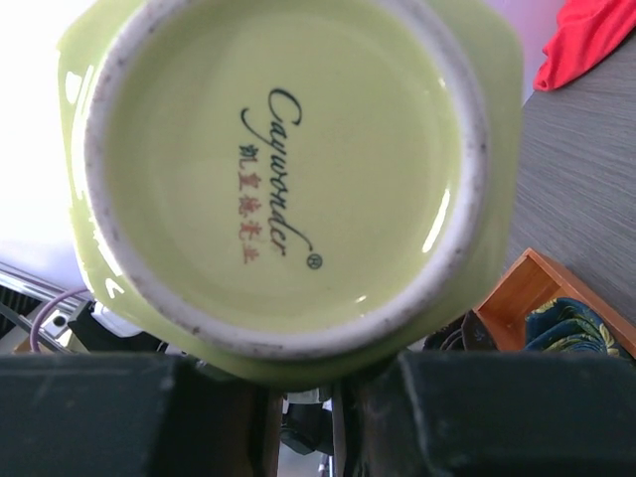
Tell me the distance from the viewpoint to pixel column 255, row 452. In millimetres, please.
Depth: 62 millimetres.
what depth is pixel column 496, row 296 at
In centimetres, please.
The camera is 42.0 centimetres from pixel column 496, row 296.
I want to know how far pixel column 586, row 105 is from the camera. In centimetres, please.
Its depth is about 48.9 centimetres.
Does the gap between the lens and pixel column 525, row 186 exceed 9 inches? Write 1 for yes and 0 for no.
1
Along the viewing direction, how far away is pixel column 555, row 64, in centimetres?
52.9 centimetres, roughly.
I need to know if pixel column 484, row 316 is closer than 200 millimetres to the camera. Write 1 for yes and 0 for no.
0
